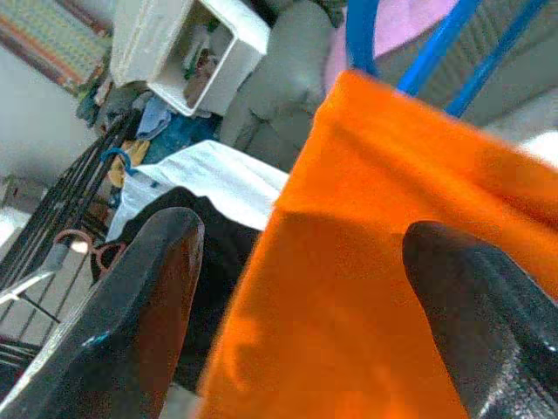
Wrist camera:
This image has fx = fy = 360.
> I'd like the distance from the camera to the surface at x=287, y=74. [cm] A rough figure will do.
101 cm
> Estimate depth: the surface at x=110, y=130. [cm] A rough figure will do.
104 cm
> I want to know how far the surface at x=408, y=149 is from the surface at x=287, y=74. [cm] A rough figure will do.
98 cm
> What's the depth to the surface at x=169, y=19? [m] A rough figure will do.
1.11 m
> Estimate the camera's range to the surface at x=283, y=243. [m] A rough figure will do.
0.11 m
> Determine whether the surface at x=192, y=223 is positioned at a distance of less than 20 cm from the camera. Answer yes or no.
yes
